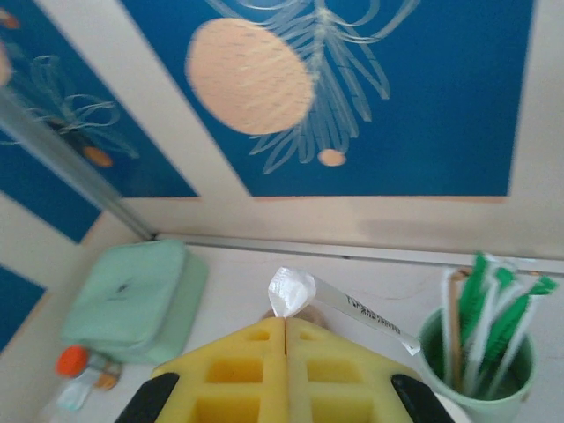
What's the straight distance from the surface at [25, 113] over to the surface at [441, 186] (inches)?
About 29.6 in
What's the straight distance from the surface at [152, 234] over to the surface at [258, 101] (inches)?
About 24.2 in
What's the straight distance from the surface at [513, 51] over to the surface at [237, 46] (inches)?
About 11.2 in
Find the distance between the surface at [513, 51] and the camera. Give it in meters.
About 0.319 m
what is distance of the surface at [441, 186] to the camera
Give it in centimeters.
About 48.7 cm
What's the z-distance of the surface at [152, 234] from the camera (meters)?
About 0.946 m
